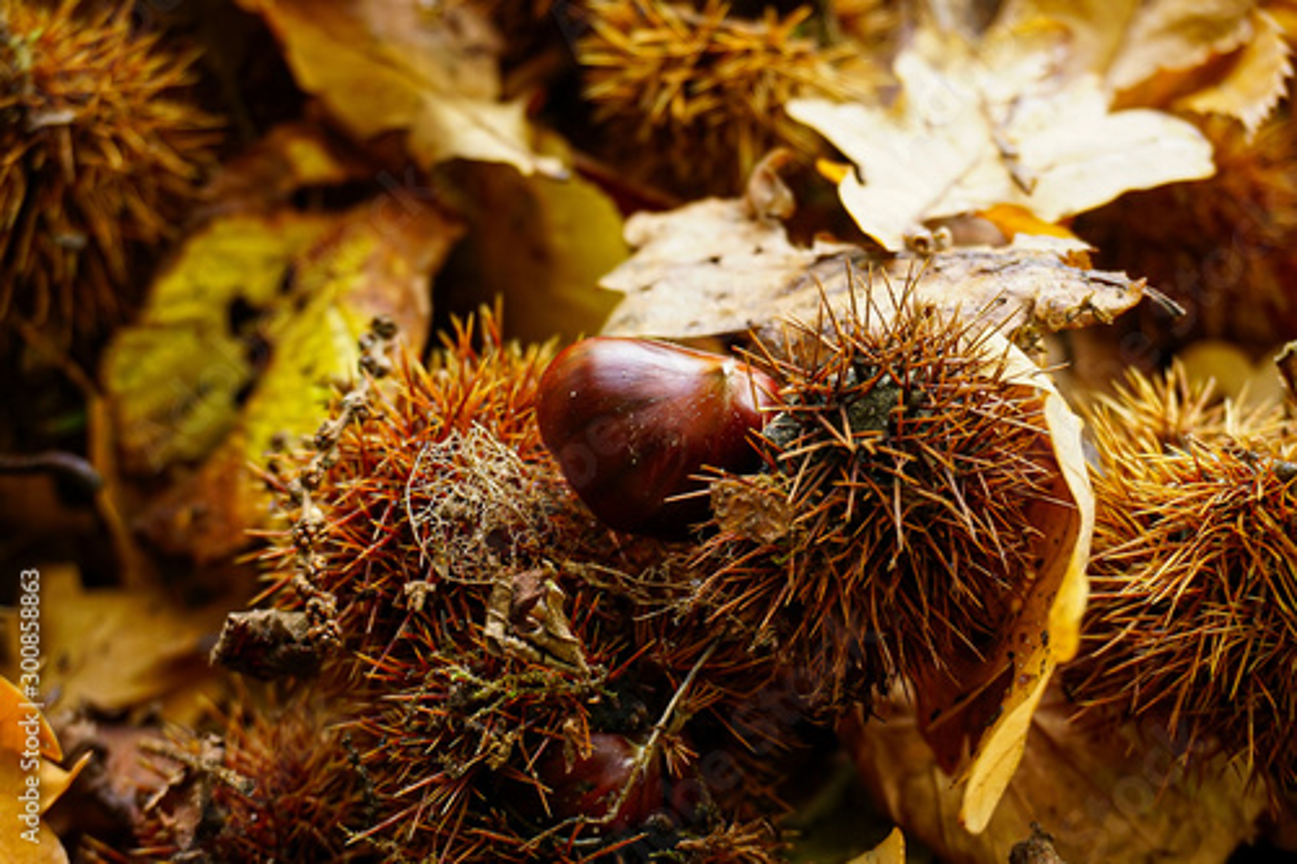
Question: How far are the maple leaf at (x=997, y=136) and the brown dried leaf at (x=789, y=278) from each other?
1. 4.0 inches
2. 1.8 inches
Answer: 2

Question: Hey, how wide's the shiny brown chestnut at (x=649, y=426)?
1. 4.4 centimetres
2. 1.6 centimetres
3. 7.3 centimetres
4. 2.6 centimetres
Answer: 4

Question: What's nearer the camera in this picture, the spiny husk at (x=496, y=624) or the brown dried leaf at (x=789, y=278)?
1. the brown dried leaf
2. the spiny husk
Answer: 2

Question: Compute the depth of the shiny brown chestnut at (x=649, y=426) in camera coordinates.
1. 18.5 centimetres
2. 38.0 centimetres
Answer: 1

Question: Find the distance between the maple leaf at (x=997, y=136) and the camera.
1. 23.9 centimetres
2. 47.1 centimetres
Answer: 1

